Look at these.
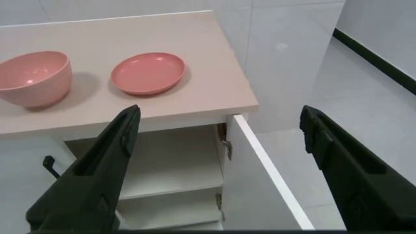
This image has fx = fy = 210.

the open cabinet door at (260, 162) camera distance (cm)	35.5
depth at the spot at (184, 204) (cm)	89.6
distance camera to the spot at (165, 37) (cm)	64.7
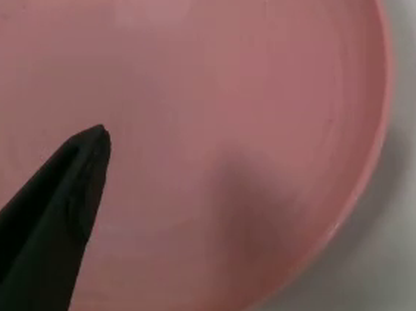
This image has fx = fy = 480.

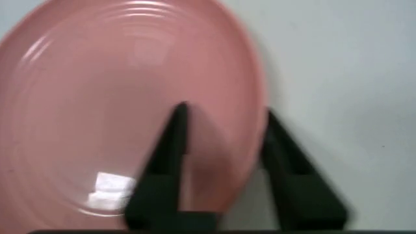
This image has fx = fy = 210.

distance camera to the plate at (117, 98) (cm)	14.4
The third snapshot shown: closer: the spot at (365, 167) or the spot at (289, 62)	spot at (365, 167)
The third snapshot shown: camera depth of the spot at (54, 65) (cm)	14.9
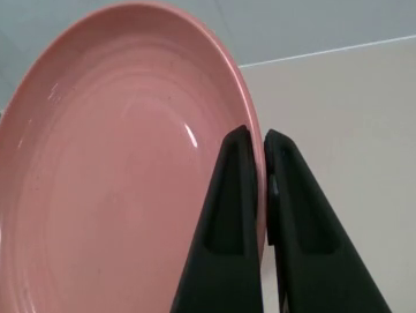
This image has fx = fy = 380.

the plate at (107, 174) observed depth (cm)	17.2
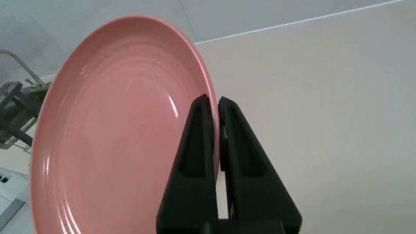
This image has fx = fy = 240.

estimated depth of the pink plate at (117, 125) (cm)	16.6
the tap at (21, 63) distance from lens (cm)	120.1
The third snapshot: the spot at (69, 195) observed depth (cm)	12.7
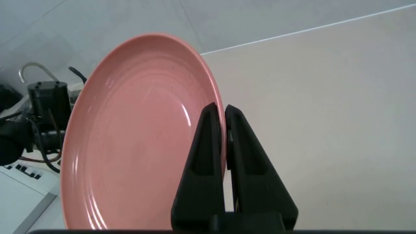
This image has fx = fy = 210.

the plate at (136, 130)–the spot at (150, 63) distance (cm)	5.6
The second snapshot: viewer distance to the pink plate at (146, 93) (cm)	18.5
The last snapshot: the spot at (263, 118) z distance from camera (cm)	45.1
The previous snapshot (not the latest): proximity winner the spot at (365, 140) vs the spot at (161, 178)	spot at (161, 178)
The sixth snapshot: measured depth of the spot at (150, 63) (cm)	17.2
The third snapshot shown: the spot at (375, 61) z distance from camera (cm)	11.7
